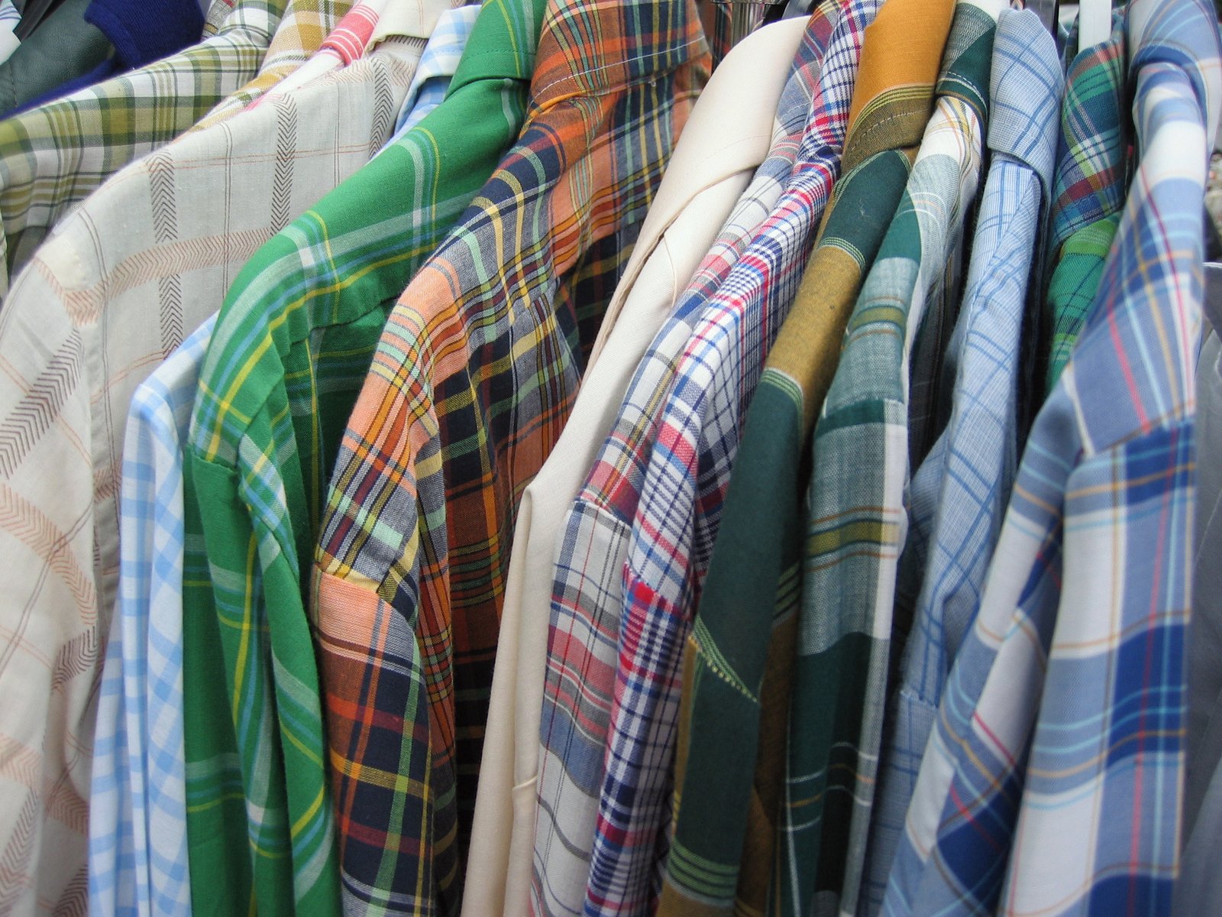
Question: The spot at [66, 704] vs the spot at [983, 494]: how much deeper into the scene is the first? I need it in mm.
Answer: About 75 mm.

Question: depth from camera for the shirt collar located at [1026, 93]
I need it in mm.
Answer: About 478 mm.

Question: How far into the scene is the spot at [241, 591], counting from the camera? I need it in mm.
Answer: About 445 mm.

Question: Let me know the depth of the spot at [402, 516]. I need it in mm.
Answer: About 454 mm.

